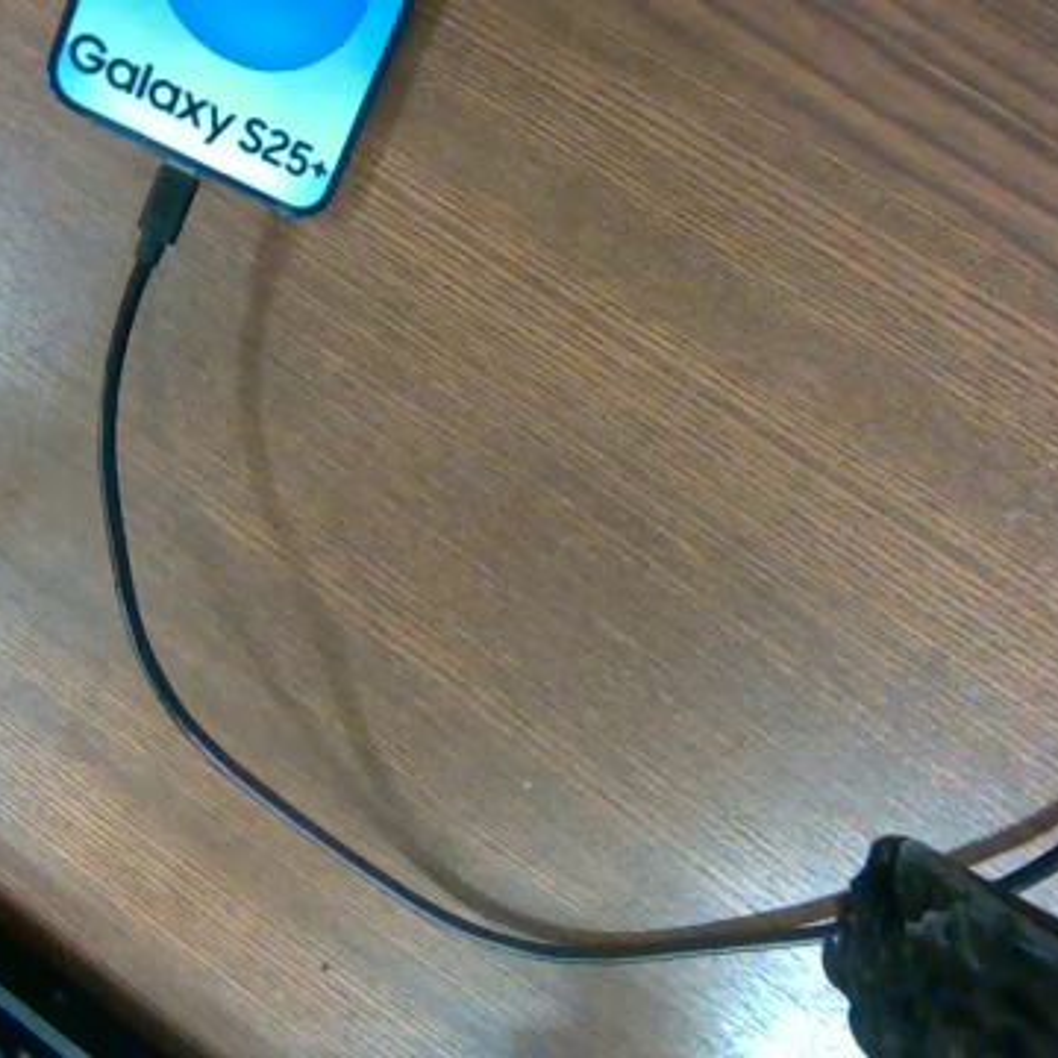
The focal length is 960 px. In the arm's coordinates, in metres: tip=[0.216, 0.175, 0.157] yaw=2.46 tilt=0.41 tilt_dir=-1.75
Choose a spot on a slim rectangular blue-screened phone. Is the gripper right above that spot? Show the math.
Slim rectangular blue-screened phone: pixel (233, 83)
Where the gripper would land: (537, 616)
Error right in the image: about -0.075 m
Error up in the image: about 0.136 m
Image right, in the arm's axes = (cos(yaw), sin(yaw)) = (cos(2.46), sin(2.46)) = (-0.777, 0.630)
Image up, in the arm's axes = (-sin(yaw), cos(yaw)) = (-0.630, -0.777)
Move = error right * image right + error up * image up = -0.075 * (-0.777, 0.630) + 0.136 * (-0.630, -0.777) = (-0.027, -0.153) m
Target = tip + move = (0.216, 0.175) + (-0.027, -0.153) = (0.189, 0.022) m
Length of the move = sqrt((-0.027)^2 + (-0.153)^2) = 0.155 m
Lined up (within 0.02 m)? 0.155 >= 0.02, so no
